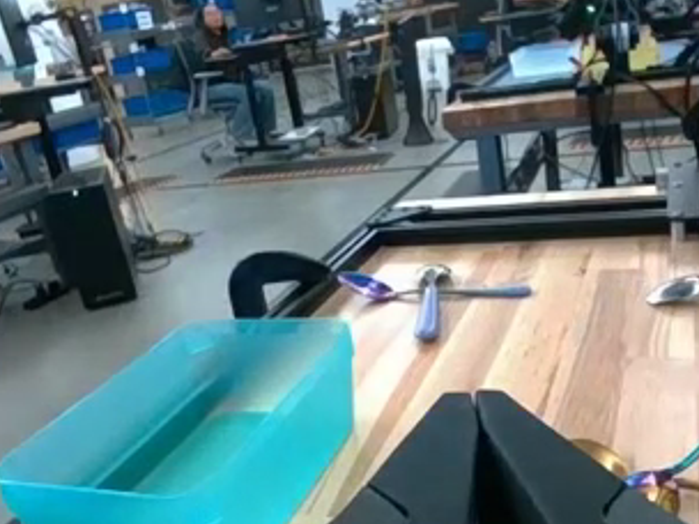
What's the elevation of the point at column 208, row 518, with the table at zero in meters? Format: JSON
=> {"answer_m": 0.051}
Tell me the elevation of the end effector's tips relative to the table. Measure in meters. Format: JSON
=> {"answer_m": 0.189}
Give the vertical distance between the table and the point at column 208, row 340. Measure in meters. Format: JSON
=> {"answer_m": 0.052}
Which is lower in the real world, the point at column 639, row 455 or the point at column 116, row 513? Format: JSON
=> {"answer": "point at column 639, row 455"}
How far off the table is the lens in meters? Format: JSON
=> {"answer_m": 0.249}
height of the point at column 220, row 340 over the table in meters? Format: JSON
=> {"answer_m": 0.051}
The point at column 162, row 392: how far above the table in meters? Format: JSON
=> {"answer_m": 0.037}
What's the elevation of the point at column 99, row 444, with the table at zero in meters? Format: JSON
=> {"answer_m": 0.038}
